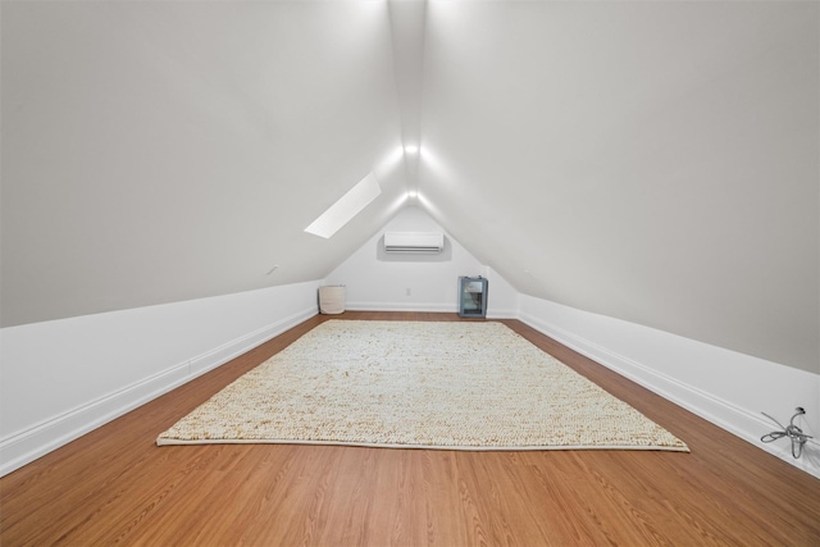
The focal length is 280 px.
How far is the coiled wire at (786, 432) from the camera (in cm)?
142.8
